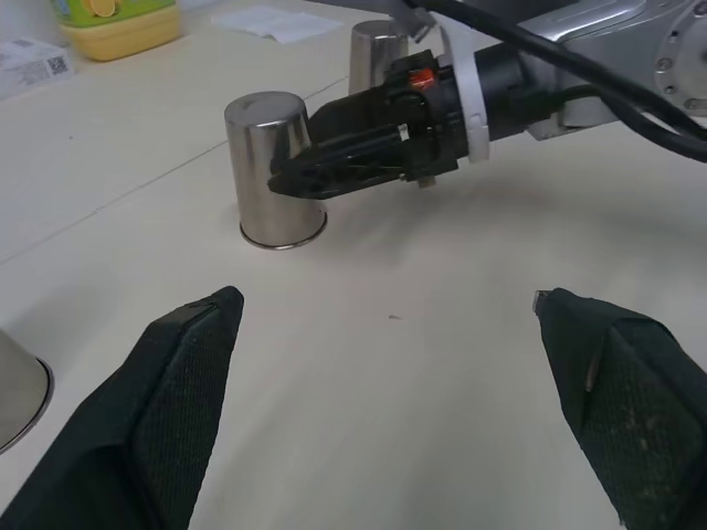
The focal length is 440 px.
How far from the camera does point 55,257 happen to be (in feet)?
0.93

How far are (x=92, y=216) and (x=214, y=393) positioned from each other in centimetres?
29.1

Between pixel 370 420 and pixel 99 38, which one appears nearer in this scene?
pixel 370 420

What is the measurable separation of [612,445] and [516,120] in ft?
0.56

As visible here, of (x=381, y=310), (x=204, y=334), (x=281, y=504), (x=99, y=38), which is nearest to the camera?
(x=204, y=334)

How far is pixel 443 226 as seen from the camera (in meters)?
0.29

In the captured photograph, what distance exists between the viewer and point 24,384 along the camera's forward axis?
0.20 metres

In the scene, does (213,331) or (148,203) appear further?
(148,203)

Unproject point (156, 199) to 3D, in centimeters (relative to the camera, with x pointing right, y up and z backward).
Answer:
(-15.0, 5.2, -33.0)

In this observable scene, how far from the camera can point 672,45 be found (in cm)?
18.0

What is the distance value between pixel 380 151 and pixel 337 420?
0.407ft

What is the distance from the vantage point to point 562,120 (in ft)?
0.69

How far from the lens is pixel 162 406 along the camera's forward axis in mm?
64

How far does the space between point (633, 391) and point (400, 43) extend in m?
0.34

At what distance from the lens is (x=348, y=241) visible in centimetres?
28.6

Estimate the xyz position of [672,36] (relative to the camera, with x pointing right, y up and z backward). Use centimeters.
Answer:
(13.3, 9.6, -17.9)

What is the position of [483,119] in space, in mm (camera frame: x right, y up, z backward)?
(60, 68, -202)

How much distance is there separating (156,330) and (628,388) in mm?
79

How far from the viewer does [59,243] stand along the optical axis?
0.29 metres

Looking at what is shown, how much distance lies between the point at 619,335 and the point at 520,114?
161 millimetres

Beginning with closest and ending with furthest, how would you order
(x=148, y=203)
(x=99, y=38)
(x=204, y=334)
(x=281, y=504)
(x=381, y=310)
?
1. (x=204, y=334)
2. (x=281, y=504)
3. (x=381, y=310)
4. (x=148, y=203)
5. (x=99, y=38)

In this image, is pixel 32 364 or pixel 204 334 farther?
pixel 32 364

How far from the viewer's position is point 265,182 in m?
0.26
